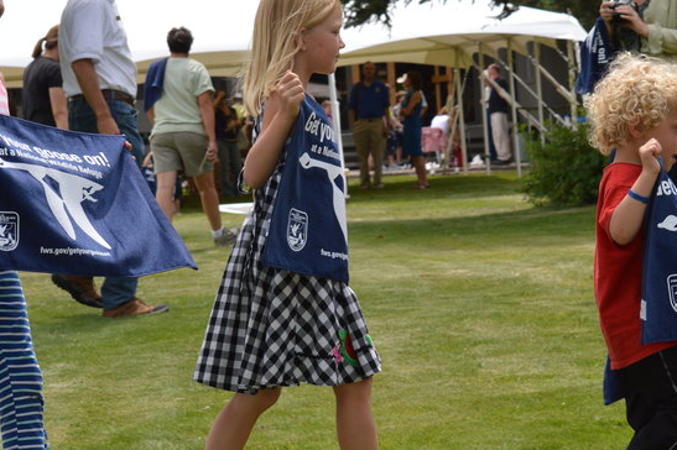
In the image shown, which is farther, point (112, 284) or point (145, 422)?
point (112, 284)

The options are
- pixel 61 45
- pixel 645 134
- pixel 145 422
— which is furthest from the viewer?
pixel 61 45

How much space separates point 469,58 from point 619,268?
2191cm

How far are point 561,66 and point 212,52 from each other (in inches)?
862

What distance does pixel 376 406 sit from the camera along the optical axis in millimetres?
5794

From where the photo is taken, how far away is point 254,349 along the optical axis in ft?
13.0

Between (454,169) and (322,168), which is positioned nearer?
(322,168)

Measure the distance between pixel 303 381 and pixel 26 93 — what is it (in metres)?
6.27

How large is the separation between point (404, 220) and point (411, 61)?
8.88 metres

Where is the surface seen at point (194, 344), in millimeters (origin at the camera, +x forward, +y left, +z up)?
(7573, 744, -619)

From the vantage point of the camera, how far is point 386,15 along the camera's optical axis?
16.3 meters

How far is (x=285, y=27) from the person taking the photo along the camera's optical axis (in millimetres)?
4099

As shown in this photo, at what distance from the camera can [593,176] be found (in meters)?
16.5

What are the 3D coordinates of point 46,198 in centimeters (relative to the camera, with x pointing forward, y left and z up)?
(417, 83, 8)

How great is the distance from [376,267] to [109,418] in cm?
550

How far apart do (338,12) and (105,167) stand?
90 cm

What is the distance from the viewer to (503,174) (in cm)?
2712

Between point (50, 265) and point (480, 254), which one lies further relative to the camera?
point (480, 254)

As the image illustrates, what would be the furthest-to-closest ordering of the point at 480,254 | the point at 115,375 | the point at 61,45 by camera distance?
the point at 480,254, the point at 61,45, the point at 115,375

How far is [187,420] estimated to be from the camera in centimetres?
570

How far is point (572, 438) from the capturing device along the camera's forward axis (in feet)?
16.3

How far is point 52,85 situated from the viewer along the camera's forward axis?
31.7 feet

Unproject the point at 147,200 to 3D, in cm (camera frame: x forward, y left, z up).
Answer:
(460, 60, 8)
